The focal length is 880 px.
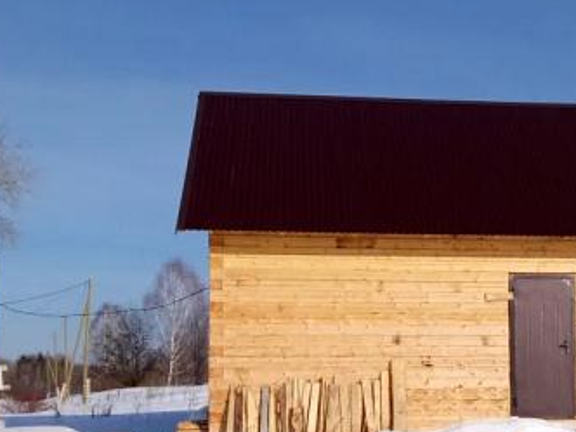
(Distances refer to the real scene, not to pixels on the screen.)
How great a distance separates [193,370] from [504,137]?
1339 inches

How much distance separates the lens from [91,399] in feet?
106

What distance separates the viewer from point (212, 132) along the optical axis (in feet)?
54.2

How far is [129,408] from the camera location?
2787 centimetres

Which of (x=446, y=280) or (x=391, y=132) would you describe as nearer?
(x=446, y=280)

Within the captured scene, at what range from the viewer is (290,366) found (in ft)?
45.0

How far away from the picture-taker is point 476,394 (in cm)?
1361

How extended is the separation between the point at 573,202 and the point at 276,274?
517cm

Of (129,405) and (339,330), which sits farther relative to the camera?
(129,405)

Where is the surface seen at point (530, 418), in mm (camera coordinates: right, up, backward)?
(3836, -3217, -13384)

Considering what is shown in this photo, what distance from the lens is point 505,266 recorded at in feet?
45.8

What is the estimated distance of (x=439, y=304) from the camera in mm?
13862

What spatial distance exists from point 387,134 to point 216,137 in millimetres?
3193

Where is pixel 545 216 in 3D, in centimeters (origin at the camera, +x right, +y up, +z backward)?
(422, 2, -1407)

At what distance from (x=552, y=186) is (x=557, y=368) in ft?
10.8

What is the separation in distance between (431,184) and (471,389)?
3.61m

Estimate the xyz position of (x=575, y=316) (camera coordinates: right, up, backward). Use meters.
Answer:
(4.70, -1.62, -13.85)

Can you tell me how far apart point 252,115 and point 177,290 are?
35.3 meters

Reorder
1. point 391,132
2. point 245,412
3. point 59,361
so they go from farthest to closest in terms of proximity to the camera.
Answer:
point 59,361, point 391,132, point 245,412

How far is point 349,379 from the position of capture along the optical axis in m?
13.6

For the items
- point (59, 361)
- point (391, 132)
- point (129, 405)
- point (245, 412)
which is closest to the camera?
point (245, 412)

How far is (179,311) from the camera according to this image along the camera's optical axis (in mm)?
47921

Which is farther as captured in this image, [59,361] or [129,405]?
[59,361]
